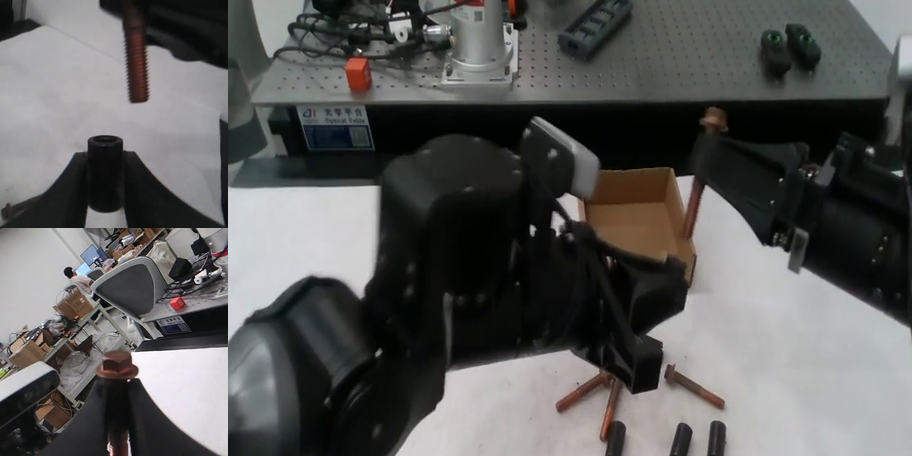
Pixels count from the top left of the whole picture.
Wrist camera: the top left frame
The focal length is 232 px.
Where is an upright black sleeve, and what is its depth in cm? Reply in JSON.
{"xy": [105, 175], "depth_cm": 10.4}
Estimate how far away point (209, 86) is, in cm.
59.4
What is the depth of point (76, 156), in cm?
11.0
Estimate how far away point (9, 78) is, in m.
0.538
